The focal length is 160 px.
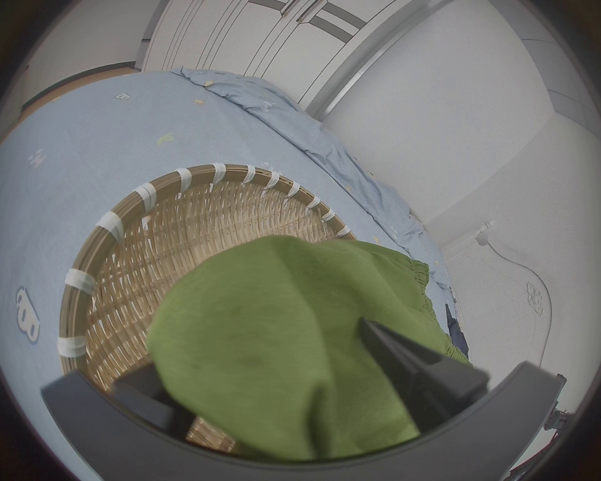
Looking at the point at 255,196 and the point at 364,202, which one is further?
the point at 364,202

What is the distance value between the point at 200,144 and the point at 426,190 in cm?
183.9

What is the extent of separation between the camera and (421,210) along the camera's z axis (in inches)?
58.00

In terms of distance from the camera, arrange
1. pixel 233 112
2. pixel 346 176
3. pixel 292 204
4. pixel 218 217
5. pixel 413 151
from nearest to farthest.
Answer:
1. pixel 218 217
2. pixel 292 204
3. pixel 233 112
4. pixel 346 176
5. pixel 413 151

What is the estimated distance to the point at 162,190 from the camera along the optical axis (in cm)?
7.5

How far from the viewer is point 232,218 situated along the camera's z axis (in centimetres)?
14.4

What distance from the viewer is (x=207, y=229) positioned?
0.13 metres

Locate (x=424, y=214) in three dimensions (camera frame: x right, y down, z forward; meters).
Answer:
(1.351, -0.282, 1.495)

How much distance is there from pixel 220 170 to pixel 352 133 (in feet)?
4.91

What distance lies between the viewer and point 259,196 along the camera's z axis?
152 millimetres

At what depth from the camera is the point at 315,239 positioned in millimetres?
194

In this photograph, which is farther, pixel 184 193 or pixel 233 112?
pixel 233 112

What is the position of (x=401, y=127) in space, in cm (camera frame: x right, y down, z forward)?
(85.0, -95.6, 105.4)

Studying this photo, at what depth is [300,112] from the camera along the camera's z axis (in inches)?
18.65

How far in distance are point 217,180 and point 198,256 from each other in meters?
0.07

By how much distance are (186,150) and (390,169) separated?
1590mm

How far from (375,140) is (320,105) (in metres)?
0.56

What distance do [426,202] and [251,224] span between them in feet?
6.18

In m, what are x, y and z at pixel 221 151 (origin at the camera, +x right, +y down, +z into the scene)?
(-0.140, -0.158, 0.247)

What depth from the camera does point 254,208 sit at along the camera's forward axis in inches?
6.16

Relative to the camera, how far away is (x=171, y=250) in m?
0.10

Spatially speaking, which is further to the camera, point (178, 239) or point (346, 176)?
point (346, 176)

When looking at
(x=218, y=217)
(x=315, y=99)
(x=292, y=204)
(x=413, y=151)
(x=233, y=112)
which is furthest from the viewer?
(x=413, y=151)
